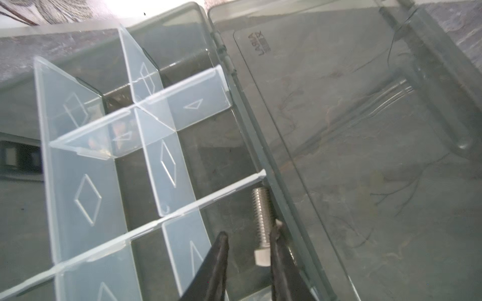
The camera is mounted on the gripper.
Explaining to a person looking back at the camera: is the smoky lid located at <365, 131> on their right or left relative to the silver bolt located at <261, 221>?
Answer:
Left
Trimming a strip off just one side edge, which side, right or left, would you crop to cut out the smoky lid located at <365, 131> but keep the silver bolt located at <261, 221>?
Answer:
Right
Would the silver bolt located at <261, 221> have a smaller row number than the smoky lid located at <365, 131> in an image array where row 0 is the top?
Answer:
No
